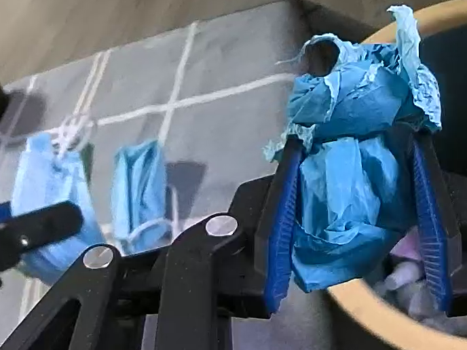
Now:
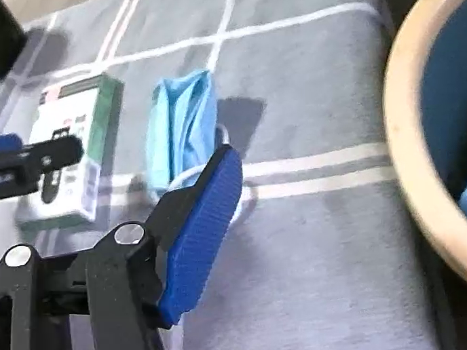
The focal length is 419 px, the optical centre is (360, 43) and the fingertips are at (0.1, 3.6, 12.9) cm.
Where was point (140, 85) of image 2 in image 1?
[107, 148]
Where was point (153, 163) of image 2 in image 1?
[116, 217]
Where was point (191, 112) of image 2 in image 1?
[145, 175]
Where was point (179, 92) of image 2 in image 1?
[135, 158]
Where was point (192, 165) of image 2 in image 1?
[147, 219]
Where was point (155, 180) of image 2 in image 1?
[118, 231]
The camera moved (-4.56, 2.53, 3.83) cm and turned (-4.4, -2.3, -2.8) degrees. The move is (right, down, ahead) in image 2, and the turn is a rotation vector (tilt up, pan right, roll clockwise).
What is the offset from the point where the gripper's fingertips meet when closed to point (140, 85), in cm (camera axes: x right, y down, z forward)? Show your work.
In image 1: (107, 148)
Lens distortion: too large to triangulate
Estimated depth: about 29.2 cm
Right of the camera: about -17.1 cm
Down from the camera: about 3.3 cm
Offset = (right, down, depth) - fingertips = (-17.1, 3.3, 29.2) - (0.1, 3.6, 12.9) = (-17.2, -0.3, 16.3) cm
Between the fingers? no
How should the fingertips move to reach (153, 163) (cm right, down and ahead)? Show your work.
In image 1: (116, 217)
Lens distortion: too large to triangulate
Estimated depth: about 21.7 cm
Right of the camera: about -12.1 cm
Down from the camera: about 7.0 cm
Offset = (right, down, depth) - fingertips = (-12.1, 7.0, 21.7) - (0.1, 3.6, 12.9) = (-12.2, 3.4, 8.8) cm
Between the fingers? no
